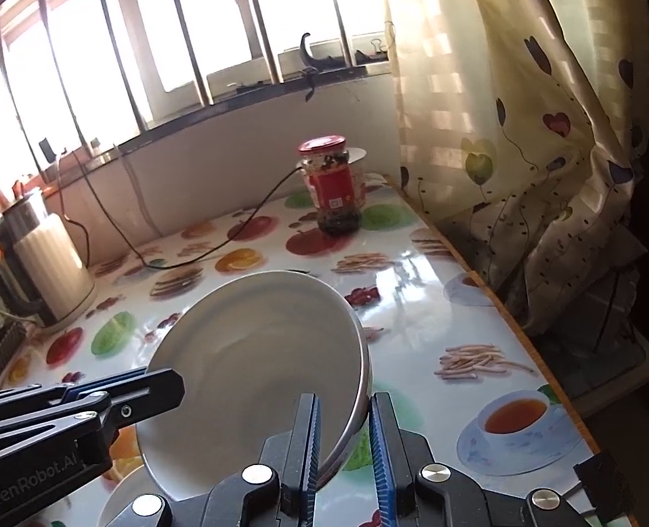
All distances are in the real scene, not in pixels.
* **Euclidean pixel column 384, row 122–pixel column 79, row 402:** 688 millimetres.
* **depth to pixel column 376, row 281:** 405 millimetres.
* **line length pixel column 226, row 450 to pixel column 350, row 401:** 65 millimetres.
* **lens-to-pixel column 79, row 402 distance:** 100 millimetres.
